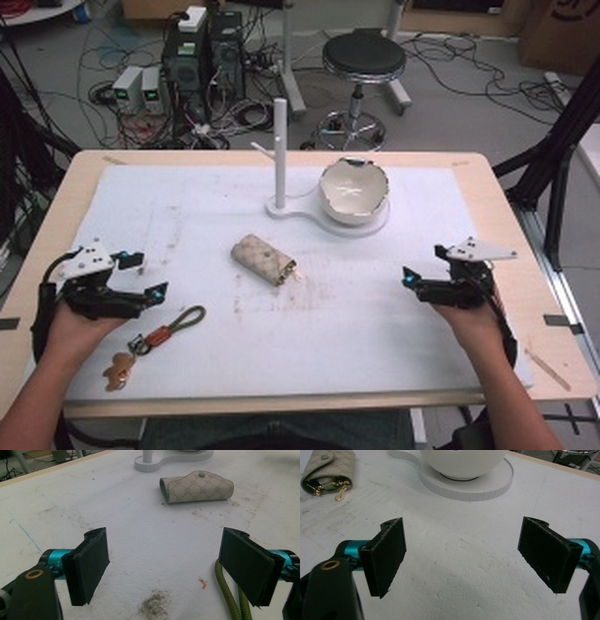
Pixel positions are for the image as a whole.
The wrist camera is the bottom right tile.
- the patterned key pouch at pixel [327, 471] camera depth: 21.5 cm
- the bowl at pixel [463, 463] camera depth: 19.3 cm
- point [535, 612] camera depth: 13.3 cm
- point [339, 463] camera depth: 23.4 cm
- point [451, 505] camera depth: 22.0 cm
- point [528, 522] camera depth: 9.8 cm
